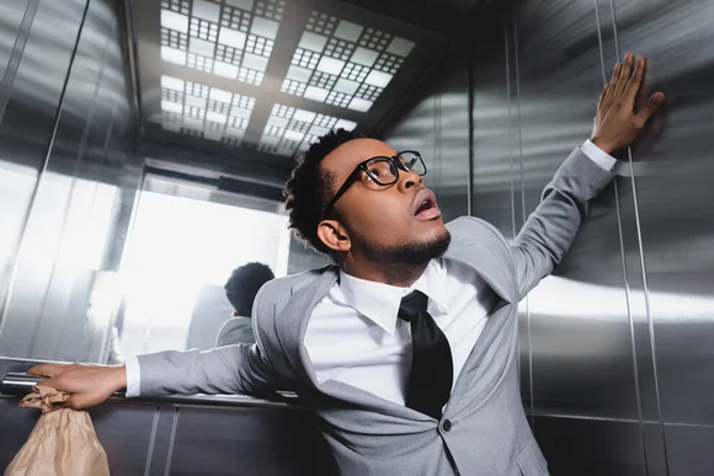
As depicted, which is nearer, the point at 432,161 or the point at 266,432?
the point at 266,432

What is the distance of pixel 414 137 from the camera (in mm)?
2872

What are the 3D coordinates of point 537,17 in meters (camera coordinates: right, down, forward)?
(0.79, -0.97, 2.00)

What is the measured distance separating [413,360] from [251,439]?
2.53 ft

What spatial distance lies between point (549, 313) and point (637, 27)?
3.30 feet

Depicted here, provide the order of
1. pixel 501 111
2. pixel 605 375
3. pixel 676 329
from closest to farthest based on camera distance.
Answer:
pixel 676 329 → pixel 605 375 → pixel 501 111

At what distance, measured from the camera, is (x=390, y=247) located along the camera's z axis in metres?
1.45

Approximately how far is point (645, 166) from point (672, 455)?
803 mm

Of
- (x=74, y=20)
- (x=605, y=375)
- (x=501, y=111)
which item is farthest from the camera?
(x=501, y=111)

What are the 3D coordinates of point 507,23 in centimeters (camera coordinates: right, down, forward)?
(73, -104, 222)

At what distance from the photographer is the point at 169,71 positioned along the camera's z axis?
255 centimetres

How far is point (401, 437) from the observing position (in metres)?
1.27

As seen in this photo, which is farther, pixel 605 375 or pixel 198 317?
pixel 198 317

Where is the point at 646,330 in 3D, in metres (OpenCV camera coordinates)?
(0.83, 0.27, 1.31)

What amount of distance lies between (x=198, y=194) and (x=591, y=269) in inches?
78.9

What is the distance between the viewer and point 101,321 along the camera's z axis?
215cm

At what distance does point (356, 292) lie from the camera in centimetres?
142

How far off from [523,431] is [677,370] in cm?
45

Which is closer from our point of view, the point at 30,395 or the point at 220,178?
the point at 30,395

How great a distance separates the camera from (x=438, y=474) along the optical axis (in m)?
1.21

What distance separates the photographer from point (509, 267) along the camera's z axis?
142cm

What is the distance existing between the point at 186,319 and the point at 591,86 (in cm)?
203

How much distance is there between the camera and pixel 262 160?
2.80 m
